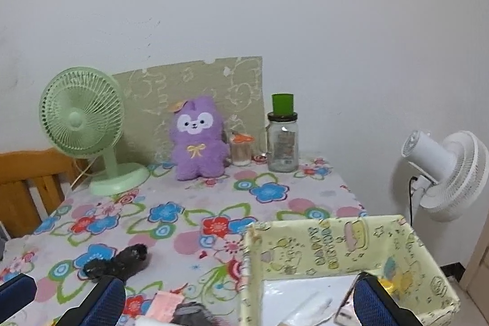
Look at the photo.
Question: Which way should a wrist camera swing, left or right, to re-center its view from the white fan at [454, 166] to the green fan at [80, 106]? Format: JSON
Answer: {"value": "left"}

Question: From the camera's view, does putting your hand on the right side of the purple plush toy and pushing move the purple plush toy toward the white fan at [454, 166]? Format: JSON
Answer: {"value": "no"}

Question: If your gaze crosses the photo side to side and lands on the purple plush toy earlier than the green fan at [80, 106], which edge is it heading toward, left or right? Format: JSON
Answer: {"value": "left"}

